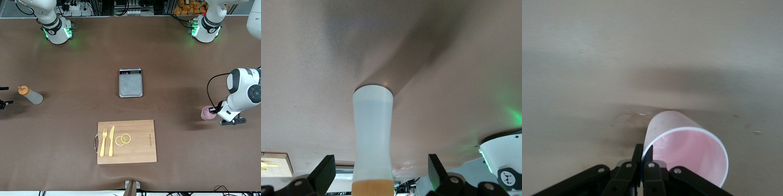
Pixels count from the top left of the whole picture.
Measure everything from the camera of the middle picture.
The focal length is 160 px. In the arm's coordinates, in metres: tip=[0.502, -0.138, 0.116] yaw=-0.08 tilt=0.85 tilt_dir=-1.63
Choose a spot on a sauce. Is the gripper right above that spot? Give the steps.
Sauce: at (372, 143)
Spot straight below the gripper: (381, 71)
Offset right in the image ≈ -0.016 m
Offset up in the image ≈ -0.044 m
Image right, in the arm's axes = (cos(yaw), sin(yaw)) = (cos(-0.08), sin(-0.08)) = (0.997, -0.080)
Image up, in the arm's axes = (-sin(yaw), cos(yaw)) = (0.080, 0.997)
Move = offset right * image right + offset up * image up = -0.016 * (0.997, -0.080) + (-0.044) * (0.080, 0.997) = (-0.019, -0.043) m
Target = tip + move = (0.502, -0.138) + (-0.019, -0.043) = (0.483, -0.181) m
Length of the move = sqrt((-0.019)^2 + (-0.043)^2) = 0.047 m
Lined up (within 0.02 m)? 0.047 >= 0.02, so no
